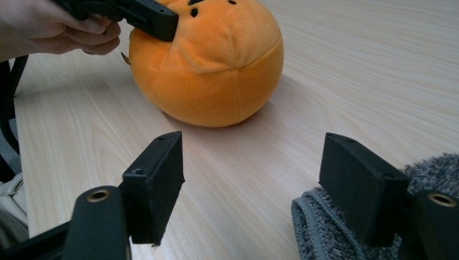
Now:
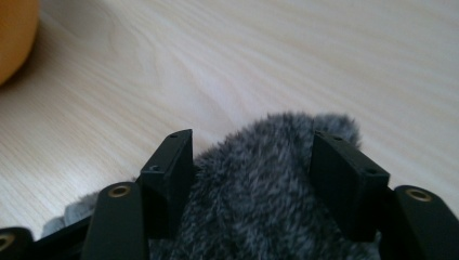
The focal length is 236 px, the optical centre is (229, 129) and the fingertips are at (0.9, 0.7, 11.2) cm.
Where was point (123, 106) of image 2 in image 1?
[310, 142]
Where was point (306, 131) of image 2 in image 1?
out of view
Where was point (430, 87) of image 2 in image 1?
out of view
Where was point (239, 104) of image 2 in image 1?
[402, 148]
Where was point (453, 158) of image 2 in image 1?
out of view
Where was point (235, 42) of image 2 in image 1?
[387, 107]
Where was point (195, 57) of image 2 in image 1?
[357, 115]
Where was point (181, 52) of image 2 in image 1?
[345, 111]
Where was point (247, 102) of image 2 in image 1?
[408, 148]
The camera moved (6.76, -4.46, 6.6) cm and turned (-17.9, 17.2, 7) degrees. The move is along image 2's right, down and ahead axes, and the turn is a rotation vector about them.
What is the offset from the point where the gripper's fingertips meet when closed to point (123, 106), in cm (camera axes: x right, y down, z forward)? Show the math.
In image 1: (310, 142)
Lens distortion: small
Corrected for the turn = (310, 142) rotated by (17.9, -17.2, -7) degrees = (234, 62)
Shift in x = 234 - 123 = 111 px
Pixels from centre = 234 - 229 = 5 px
Depth = (focal length * move right - pixels from centre * move ahead) / shift = (236 * 6.76 - 5 * 6.6) / 111 = (1595.36 - 33) / 111 = 1562.36 / 111 = 14.1 cm
Right of the camera = (x - centre x) * depth / focal length = (123 - 229) * 14.1 / 236 = -6.3 cm
Down from the camera = (y - centre y) * depth / focal length = (106 - 129) * 14.1 / 236 = -1.4 cm
From the fingertips = (right, down, depth) - fingertips = (-6.3, -1.4, 14.1) - (0.9, 0.7, 11.2) = (-7.2, -2.1, 2.9) cm
If I closed now, would that point be between the fingertips? no
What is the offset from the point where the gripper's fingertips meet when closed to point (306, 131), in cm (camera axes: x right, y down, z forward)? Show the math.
In image 1: out of view, so can't triangulate
Depth ~ 10.7 cm
Right of the camera = (x - centre x) * depth / focal length = (306 - 229) * 10.7 / 236 = 3.5 cm
Down from the camera = (y - centre y) * depth / focal length = (131 - 129) * 10.7 / 236 = 0.1 cm
From the fingertips = (right, down, depth) - fingertips = (3.5, 0.1, 10.7) - (0.9, 0.7, 11.2) = (2.6, -0.6, -0.5) cm
If I closed now, would that point be between the fingertips? maybe
